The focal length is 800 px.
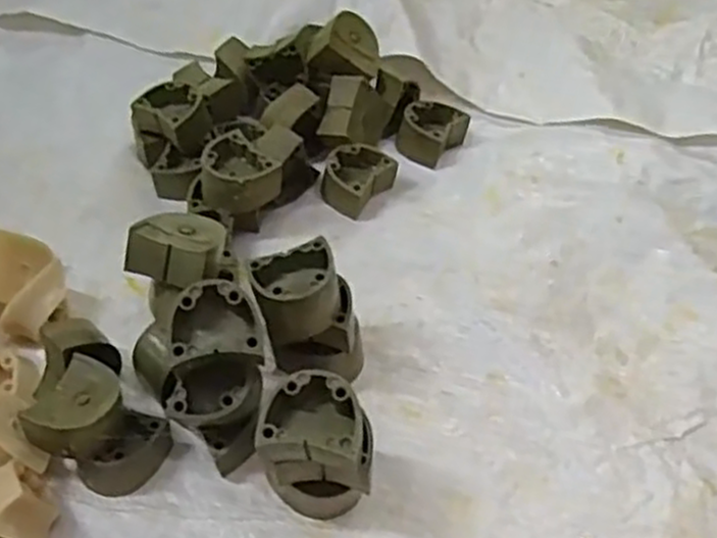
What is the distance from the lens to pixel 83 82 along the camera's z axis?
2.031ft

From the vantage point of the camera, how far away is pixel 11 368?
0.431 metres

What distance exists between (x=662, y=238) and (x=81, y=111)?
1.381 feet

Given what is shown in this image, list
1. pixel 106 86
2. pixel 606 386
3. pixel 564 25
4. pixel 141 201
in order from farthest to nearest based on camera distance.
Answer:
1. pixel 564 25
2. pixel 106 86
3. pixel 141 201
4. pixel 606 386

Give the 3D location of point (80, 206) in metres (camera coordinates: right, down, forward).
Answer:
(-0.190, -0.043, 0.533)

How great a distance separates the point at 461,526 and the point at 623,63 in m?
0.420

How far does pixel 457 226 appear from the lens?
0.530 metres

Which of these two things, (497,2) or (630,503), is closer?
(630,503)

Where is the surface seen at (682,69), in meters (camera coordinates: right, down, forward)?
(0.255, -0.157, 0.657)

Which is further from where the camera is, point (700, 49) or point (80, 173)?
point (700, 49)

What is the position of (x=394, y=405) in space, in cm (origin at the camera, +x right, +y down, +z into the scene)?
(1.9, 7.5, 44.0)

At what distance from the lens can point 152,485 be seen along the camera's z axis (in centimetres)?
40.8

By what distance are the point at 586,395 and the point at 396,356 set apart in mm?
106

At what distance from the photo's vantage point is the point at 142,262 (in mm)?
405

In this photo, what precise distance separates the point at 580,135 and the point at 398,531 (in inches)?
12.65

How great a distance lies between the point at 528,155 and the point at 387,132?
0.100m

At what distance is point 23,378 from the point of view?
0.426 metres

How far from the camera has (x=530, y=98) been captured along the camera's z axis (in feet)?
2.036

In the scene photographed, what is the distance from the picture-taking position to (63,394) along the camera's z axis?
1.259ft

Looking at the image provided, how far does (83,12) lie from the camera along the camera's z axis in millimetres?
671

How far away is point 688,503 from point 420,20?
428mm

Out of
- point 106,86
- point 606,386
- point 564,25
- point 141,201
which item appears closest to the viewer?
point 606,386

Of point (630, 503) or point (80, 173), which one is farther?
point (80, 173)
